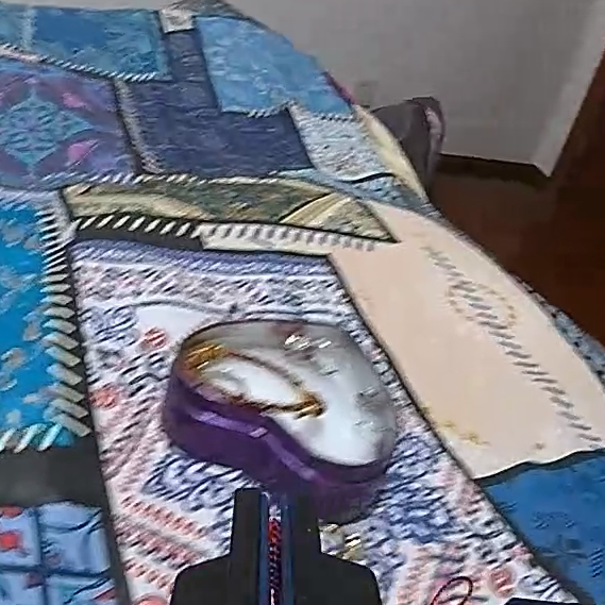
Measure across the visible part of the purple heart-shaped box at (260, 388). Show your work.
Actual span ~ 9.9 cm
Edge pixels: (178, 349), (392, 452)
Apparent span = sqrt((392 - 178)**2 + (452 - 349)**2) = 237 px
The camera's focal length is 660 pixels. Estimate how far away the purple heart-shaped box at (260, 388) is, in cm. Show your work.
Depth = focal length * actual span / apparent span = 660 * 9.9 / 237 = 27.6 cm
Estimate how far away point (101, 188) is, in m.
0.478
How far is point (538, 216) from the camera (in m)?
2.123
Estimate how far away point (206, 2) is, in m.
0.865
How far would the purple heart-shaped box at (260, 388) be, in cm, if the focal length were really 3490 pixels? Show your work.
Depth = focal length * actual span / apparent span = 3490 * 9.9 / 237 = 145.8 cm
